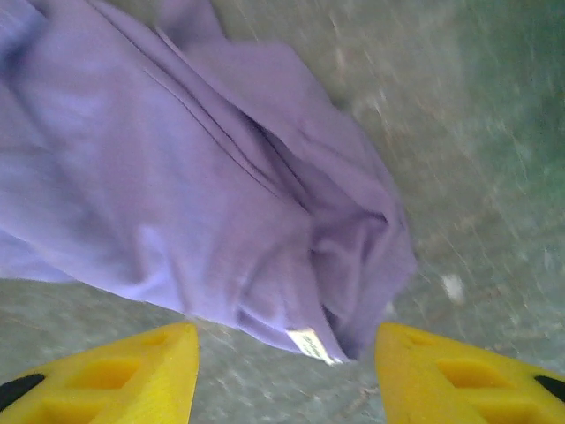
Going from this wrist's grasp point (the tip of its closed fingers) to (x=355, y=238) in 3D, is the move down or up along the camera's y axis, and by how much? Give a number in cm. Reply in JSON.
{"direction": "up", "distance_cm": 1.9}

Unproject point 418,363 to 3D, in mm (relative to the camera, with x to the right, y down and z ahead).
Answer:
(26, 31, 68)

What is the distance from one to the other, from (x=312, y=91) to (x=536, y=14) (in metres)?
0.12

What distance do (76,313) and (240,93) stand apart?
207 millimetres

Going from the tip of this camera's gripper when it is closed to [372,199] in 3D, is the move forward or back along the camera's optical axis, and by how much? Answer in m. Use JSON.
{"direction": "forward", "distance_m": 0.079}

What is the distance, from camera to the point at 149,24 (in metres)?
0.20

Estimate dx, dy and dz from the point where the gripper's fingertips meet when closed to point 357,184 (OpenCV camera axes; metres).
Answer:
(0.035, -0.047, 0.074)

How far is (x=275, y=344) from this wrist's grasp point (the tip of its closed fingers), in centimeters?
13.7

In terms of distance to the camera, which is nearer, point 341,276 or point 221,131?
point 221,131

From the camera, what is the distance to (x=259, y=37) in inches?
7.54

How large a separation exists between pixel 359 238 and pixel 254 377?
137 mm

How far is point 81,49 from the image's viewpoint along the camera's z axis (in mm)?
177

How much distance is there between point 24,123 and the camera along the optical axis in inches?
6.86

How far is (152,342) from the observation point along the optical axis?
0.255 ft

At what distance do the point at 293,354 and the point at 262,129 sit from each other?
0.15m

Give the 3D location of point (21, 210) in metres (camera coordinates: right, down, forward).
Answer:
(-0.122, 0.001, 0.158)

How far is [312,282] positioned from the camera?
0.641 feet

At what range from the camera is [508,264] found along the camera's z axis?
207 millimetres

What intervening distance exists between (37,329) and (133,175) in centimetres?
17.7

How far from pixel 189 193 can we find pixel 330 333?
114 mm

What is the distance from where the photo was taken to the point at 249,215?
0.19 metres

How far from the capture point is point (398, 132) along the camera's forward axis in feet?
0.64

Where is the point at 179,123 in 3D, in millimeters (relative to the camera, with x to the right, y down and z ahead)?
(-54, -43, 174)
